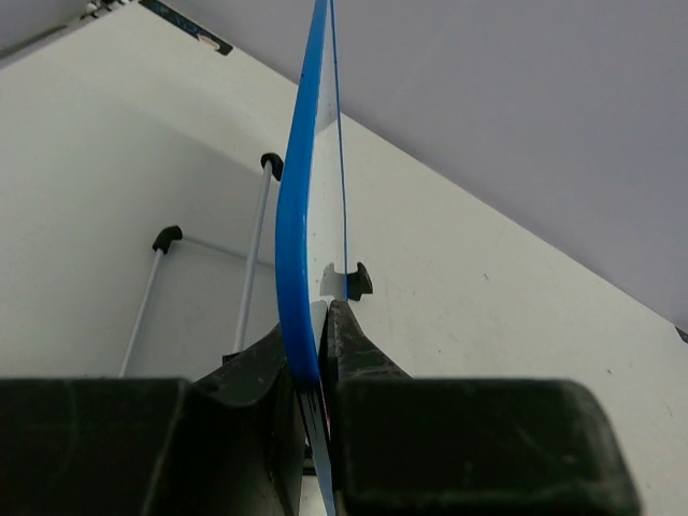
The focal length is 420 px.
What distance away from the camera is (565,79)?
1.681 feet

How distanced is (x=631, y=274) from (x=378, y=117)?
20.03 inches

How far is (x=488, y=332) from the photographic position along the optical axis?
44.9 cm

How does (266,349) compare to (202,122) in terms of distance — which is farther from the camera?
(202,122)

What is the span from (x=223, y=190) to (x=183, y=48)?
215mm

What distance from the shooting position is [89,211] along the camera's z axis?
0.957 ft

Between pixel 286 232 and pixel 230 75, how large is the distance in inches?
18.62

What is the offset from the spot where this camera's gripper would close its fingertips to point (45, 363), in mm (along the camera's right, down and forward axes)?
(-150, 38, 74)

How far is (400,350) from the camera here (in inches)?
14.42

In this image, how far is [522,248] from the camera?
61.5 cm

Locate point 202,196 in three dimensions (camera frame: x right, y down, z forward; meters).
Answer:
(-0.112, -0.055, 0.354)

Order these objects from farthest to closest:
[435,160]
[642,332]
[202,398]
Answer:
[642,332]
[435,160]
[202,398]

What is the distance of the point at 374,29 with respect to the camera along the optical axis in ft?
1.655

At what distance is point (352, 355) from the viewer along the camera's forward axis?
0.306 ft

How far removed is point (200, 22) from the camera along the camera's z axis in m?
0.523

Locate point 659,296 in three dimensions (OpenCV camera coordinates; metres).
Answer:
(0.566, 0.060, 0.730)

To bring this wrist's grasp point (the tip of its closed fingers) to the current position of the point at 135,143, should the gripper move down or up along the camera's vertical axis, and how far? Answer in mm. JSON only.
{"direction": "up", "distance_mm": 116}

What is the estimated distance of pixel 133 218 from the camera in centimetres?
30.6

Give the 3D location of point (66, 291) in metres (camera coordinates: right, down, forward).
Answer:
(-0.162, 0.018, 0.252)

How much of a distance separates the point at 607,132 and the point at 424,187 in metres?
0.251

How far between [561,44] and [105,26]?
1.644 feet

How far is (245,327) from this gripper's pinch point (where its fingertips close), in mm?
164

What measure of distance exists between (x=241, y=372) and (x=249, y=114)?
0.427 meters

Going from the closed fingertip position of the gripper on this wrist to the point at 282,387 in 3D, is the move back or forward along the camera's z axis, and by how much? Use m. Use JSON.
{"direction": "back", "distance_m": 0.075}

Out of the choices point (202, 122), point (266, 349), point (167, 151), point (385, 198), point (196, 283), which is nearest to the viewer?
point (266, 349)
